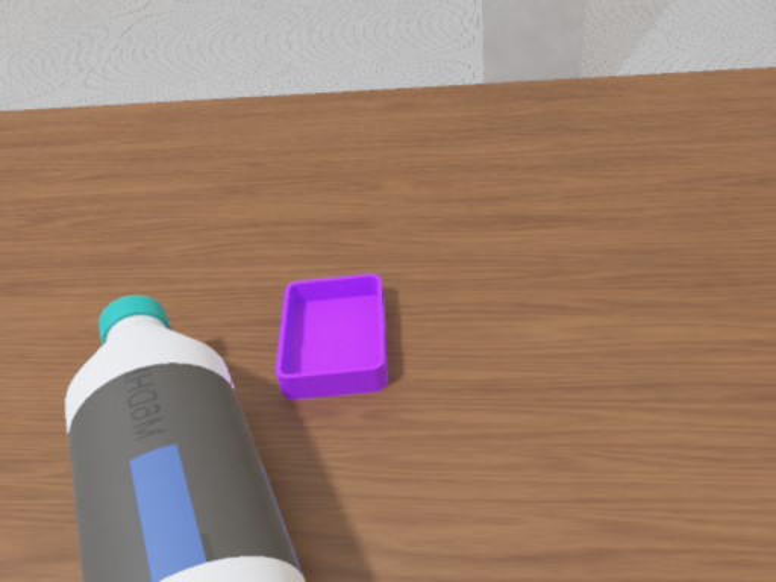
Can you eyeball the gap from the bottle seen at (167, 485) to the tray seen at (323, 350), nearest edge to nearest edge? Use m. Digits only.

0.023

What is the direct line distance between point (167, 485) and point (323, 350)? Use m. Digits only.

0.134

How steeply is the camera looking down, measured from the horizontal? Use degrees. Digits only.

41

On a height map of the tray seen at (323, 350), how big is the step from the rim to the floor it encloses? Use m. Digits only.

0.013

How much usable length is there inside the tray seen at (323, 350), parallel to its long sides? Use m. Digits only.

0.063

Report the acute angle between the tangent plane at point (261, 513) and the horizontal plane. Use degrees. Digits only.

58

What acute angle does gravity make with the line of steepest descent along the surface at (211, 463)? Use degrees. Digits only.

57

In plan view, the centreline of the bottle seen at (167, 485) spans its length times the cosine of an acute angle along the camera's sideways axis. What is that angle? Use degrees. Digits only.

66

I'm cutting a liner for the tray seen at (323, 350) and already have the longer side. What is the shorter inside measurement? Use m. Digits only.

0.045

